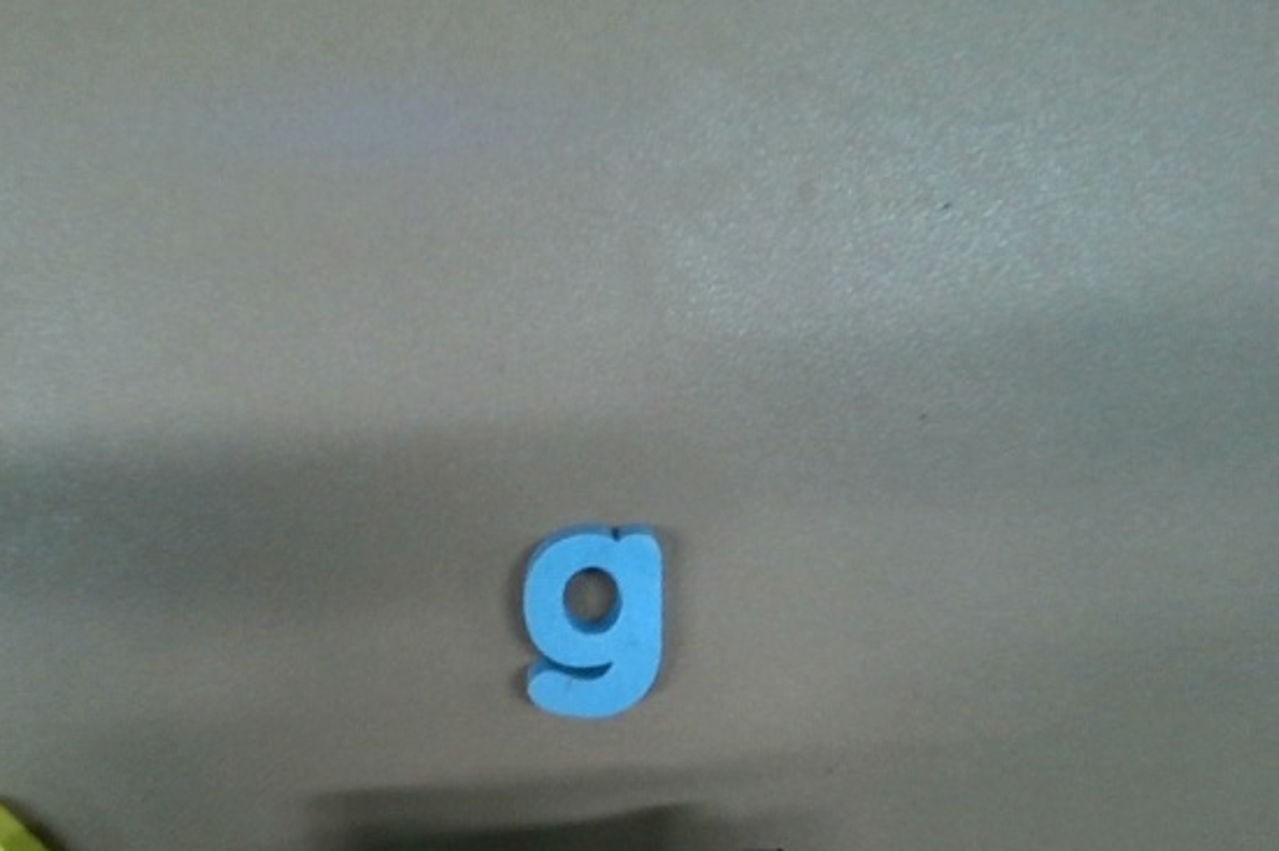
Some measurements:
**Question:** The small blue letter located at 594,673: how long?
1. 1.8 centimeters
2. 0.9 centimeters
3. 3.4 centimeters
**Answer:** 3.

